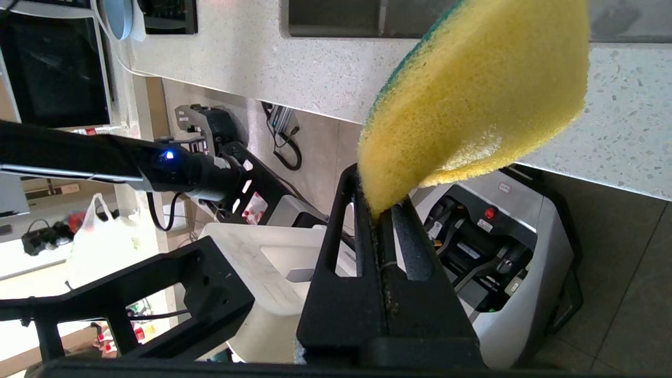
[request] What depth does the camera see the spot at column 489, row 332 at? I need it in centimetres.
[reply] Close to 99.8 centimetres.
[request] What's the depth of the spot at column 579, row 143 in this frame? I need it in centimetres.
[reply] About 26.2 centimetres.
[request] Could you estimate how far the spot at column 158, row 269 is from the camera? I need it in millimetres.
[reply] The depth is 305 millimetres.
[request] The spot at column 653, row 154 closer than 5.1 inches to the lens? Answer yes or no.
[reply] no
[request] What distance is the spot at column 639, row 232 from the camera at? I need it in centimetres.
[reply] Approximately 91.4 centimetres.
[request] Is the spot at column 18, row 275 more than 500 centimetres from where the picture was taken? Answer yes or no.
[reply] no
